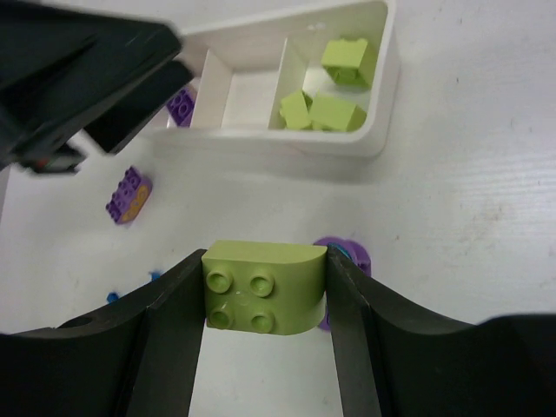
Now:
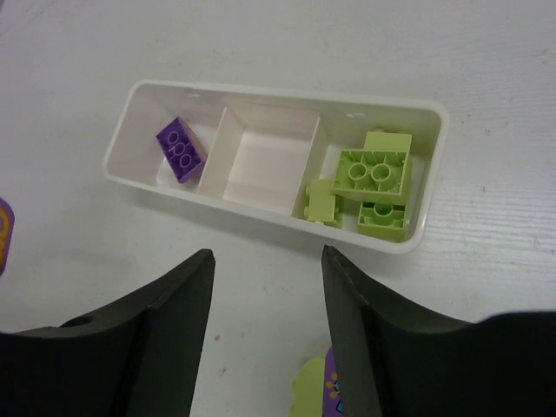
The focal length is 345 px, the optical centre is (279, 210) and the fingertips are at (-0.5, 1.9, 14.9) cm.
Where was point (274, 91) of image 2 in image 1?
[242, 21]
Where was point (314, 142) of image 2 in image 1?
[284, 63]
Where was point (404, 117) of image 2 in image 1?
[359, 17]
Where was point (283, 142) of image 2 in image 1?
[265, 75]
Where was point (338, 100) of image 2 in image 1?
[295, 14]
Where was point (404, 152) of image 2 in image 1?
[358, 51]
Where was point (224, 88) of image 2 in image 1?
[200, 28]
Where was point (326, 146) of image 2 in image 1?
[303, 70]
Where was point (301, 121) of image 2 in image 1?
[275, 48]
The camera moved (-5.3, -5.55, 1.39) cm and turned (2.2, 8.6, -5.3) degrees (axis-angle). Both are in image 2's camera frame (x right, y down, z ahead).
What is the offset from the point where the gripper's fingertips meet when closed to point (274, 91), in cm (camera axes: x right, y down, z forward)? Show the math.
Same point in image 1: (242, 21)
Lens distortion: small
With the camera's turn undone = (242, 21) rotated by (-2.2, -8.6, 5.3) degrees = (207, 29)
Shift in x = 207 - 274 = -67 px
Pixels from centre = 207 - 279 = -72 px
Depth = (focal length × move right - pixels from centre × move ahead) / shift = (345 × (-5.3) - (-72) × 1.39) / (-67) = (-1828.5 - (-100.08)) / (-67) = -1728.42 / (-67) = 25.8 cm
Right of the camera = (x - centre x) × depth / focal length = (274 - 279) × 25.8 / 345 = -0.4 cm
Down from the camera = (y - centre y) × depth / focal length = (91 - 210) × 25.8 / 345 = -8.9 cm
Offset = (right, down, depth) - fingertips = (-0.4, -8.9, 25.8) - (-0.5, 1.9, 14.9) = (0.1, -10.8, 10.9) cm
Between the fingers? no
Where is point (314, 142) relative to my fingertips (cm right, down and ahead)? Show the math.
Same point in image 1: (284, 63)
Lens distortion: small
With the camera's turn undone = (284, 63) rotated by (-2.2, -8.6, 5.3) degrees = (245, 76)
Shift in x = 245 - 314 = -69 px
Pixels from centre = 245 - 279 = -34 px
Depth = (focal length × move right - pixels from centre × move ahead) / shift = (345 × (-5.3) - (-34) × 1.39) / (-69) = (-1828.5 - (-47.26)) / (-69) = -1781.24 / (-69) = 25.8 cm
Right of the camera = (x - centre x) × depth / focal length = (314 - 279) × 25.8 / 345 = 2.6 cm
Down from the camera = (y - centre y) × depth / focal length = (142 - 210) × 25.8 / 345 = -5.1 cm
Offset = (right, down, depth) - fingertips = (2.6, -5.1, 25.8) - (-0.5, 1.9, 14.9) = (3.1, -7.0, 10.9) cm
Between the fingers? no
